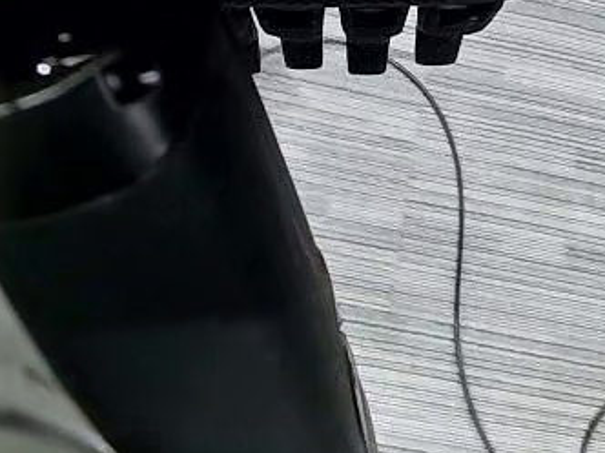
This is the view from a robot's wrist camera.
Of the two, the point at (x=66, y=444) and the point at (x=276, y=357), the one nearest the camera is the point at (x=276, y=357).
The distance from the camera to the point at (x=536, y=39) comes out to 67.3 centimeters.
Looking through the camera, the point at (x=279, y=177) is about 6.3 centimeters away.
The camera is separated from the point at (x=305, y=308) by 6.7 centimeters.
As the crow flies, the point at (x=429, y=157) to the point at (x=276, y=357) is 62.4 centimeters.
